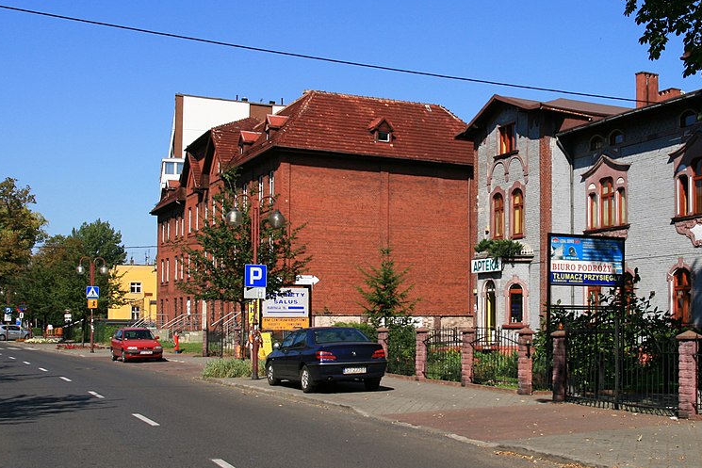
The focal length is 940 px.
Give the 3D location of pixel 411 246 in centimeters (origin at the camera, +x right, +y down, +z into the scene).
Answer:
(307, 62, 4747)

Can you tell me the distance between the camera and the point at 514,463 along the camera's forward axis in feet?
38.6

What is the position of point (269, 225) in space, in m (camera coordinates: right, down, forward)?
(-2.66, -0.29, 31.24)

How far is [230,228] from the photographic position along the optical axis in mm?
31138

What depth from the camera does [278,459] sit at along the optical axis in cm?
1168

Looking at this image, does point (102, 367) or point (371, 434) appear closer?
point (371, 434)

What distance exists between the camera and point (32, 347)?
66.1 meters

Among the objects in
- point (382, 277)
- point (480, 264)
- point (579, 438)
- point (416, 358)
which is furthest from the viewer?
point (480, 264)

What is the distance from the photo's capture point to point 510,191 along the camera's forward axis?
37511 mm

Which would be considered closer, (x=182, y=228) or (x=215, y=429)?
(x=215, y=429)

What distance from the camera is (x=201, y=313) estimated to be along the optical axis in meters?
60.0

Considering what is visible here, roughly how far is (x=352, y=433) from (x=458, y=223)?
34.9 meters

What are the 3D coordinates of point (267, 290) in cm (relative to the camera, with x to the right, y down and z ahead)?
(-275, 186, 3143)

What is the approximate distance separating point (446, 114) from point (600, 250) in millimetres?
32202

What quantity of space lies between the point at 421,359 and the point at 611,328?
26.2 feet

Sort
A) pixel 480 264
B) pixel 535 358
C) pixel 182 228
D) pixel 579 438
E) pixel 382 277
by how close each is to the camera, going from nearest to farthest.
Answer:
pixel 579 438
pixel 535 358
pixel 382 277
pixel 480 264
pixel 182 228

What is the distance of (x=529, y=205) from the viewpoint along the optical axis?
3618 cm

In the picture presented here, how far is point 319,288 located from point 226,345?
573 centimetres

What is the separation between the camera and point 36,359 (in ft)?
143

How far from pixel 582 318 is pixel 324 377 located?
6200mm

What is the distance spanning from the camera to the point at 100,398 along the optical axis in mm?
21186

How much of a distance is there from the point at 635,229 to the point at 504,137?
8325 millimetres

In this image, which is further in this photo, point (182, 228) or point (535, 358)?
point (182, 228)
